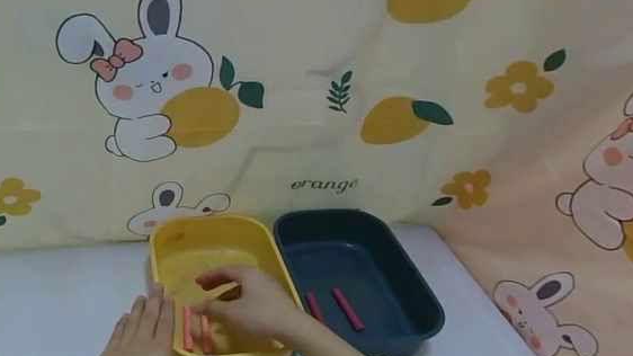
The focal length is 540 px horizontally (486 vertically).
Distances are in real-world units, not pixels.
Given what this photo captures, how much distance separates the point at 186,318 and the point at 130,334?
122 millimetres

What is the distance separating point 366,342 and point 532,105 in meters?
0.365

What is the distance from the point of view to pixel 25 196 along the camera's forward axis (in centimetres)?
59.9

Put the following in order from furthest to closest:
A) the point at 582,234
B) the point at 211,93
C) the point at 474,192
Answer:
1. the point at 474,192
2. the point at 582,234
3. the point at 211,93

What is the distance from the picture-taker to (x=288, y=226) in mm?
840

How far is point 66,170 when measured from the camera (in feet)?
1.922

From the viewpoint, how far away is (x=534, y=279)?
0.724m

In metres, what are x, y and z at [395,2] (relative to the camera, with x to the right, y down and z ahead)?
(0.074, -0.191, 0.555)

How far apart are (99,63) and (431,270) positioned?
0.572 metres

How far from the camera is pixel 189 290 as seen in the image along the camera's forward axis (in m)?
0.685

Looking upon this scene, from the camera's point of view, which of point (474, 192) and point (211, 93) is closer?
point (211, 93)

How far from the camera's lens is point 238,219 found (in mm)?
747

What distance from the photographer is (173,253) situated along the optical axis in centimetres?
71.0

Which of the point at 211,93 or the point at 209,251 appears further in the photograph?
the point at 209,251

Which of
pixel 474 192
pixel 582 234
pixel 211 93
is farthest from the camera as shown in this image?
pixel 474 192

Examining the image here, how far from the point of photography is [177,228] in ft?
2.331

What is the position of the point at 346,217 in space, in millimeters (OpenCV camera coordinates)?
(44, 70, 878)

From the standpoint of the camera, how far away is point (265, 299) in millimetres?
544

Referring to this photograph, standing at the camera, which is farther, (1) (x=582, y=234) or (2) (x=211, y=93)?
(1) (x=582, y=234)

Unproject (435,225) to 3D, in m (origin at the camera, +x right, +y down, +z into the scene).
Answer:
(0.178, 0.082, 0.888)

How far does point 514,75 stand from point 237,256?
42.1 cm

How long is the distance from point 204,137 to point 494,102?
1.145 ft

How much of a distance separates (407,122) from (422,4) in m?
0.174
